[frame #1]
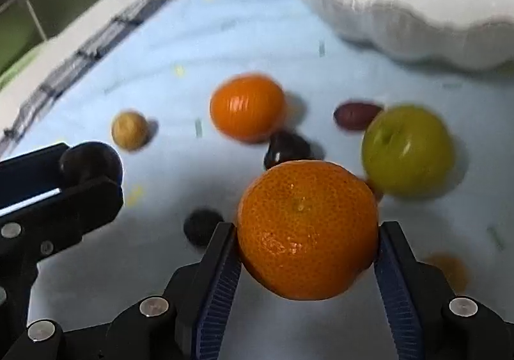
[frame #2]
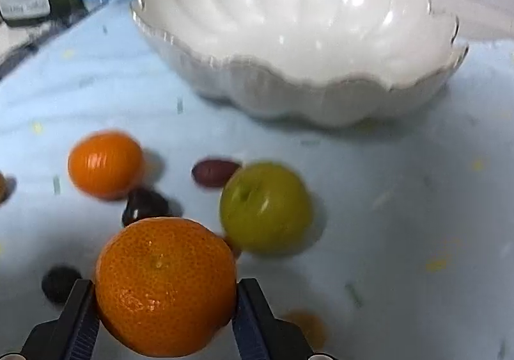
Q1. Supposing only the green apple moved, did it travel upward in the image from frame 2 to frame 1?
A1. Yes.

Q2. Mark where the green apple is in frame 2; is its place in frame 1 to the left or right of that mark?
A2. Right.

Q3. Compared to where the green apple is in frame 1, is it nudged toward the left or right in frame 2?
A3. Left.

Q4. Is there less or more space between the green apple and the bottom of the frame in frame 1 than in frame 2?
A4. More.

